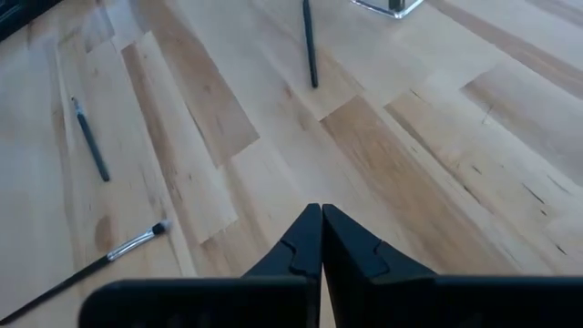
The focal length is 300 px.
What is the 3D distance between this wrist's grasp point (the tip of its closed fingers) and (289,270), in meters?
0.051

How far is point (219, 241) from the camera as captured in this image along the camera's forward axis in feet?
0.688

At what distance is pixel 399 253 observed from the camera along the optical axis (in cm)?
6.9

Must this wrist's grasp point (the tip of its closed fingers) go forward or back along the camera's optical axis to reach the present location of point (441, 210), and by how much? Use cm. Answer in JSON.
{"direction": "forward", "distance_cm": 6.7}

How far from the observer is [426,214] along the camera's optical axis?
178 mm

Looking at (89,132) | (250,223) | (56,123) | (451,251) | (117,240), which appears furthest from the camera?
(56,123)

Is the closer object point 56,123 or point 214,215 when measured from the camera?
point 214,215

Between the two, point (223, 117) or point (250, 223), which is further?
point (223, 117)

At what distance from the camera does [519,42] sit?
20.8 cm

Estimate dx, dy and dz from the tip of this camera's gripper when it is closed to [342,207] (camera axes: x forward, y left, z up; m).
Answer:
(0.085, -0.019, -0.010)

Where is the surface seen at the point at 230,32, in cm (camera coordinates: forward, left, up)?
(30.6, 6.9, 13.7)

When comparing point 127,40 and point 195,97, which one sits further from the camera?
point 127,40

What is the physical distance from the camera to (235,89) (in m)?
0.269

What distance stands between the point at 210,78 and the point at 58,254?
0.201m

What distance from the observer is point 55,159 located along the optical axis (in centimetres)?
30.2

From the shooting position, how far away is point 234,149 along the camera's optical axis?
24.0 centimetres

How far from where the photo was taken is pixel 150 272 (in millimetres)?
215

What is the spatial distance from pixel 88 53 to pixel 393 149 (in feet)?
1.294

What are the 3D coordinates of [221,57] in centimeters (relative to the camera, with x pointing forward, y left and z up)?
(29.3, 7.5, 10.6)

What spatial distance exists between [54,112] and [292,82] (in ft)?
0.951

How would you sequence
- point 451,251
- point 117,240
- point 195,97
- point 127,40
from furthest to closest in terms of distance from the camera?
point 127,40 → point 195,97 → point 117,240 → point 451,251

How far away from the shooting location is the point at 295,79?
0.253 metres

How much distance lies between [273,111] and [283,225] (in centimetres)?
9.7

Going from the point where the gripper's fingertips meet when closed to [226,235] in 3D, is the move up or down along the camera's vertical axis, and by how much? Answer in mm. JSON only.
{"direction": "down", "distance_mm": 32}

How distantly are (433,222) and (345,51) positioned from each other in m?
0.156

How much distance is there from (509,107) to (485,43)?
58 millimetres

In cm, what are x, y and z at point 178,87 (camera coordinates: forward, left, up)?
(29.3, 11.8, 7.6)
